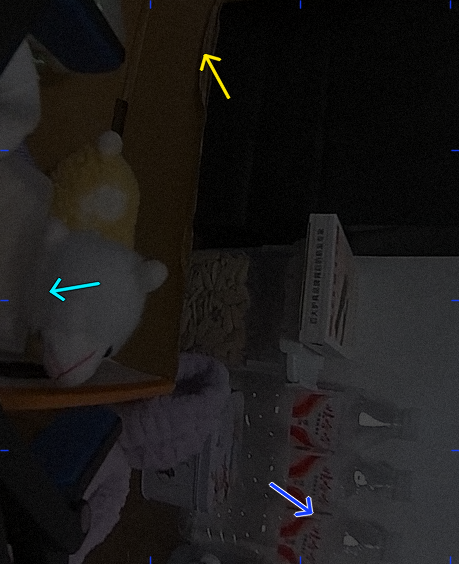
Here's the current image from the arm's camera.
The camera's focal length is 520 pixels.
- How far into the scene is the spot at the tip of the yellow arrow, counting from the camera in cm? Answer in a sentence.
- It's about 33.7cm away.
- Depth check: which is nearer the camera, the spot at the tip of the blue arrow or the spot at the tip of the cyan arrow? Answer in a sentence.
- I'd say the spot at the tip of the cyan arrow.
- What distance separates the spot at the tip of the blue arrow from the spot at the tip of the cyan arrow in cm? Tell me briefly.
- 37.6cm
